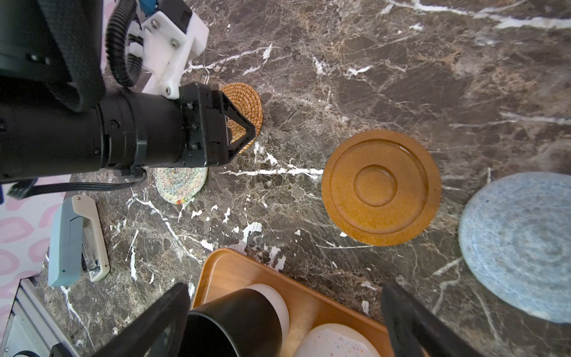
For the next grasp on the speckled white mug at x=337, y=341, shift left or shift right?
Going by the photo, right.
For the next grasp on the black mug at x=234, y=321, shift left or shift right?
Going by the photo, left.
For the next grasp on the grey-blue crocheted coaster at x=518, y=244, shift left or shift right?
Going by the photo, right.
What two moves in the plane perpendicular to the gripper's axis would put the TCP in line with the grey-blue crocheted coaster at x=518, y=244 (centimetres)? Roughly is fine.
It's 19cm right and 3cm down.
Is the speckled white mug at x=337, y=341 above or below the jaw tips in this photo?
In the photo, the speckled white mug at x=337, y=341 is below the jaw tips.
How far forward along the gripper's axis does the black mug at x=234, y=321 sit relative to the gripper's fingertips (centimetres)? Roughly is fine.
Close to 3cm.
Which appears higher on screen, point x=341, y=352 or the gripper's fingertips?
In the frame, the gripper's fingertips appear higher than point x=341, y=352.
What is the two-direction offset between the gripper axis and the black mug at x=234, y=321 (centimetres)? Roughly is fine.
Move 4cm left and 7cm down.
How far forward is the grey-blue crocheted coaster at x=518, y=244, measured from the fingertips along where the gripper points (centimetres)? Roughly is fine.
6cm along the approach axis.
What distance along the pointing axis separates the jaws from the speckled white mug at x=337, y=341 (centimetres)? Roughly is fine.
Around 3cm forward.
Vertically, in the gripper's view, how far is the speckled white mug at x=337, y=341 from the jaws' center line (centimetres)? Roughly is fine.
10cm down relative to the gripper axis.
